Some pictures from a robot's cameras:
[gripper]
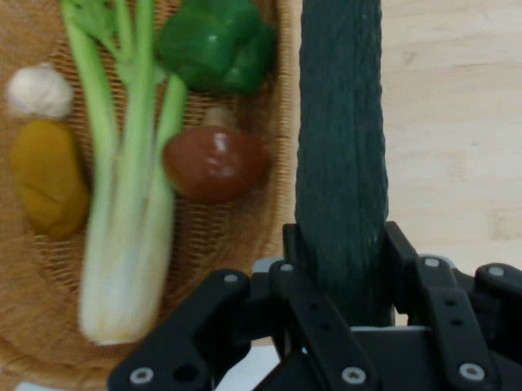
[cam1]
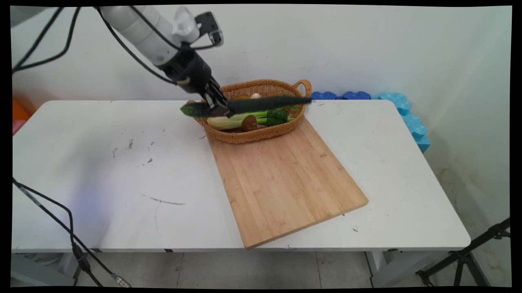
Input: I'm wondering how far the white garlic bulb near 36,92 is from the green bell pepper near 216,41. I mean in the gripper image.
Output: 156 mm
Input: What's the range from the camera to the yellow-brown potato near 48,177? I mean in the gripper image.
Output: 356 mm
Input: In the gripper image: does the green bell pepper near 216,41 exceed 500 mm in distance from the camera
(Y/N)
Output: N
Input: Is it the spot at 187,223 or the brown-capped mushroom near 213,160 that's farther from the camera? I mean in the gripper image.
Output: the spot at 187,223
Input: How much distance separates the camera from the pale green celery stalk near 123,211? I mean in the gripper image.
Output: 362 mm
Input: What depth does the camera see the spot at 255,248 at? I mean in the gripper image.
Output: 353 mm
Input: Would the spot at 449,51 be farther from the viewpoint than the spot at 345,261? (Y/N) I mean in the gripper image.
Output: Y
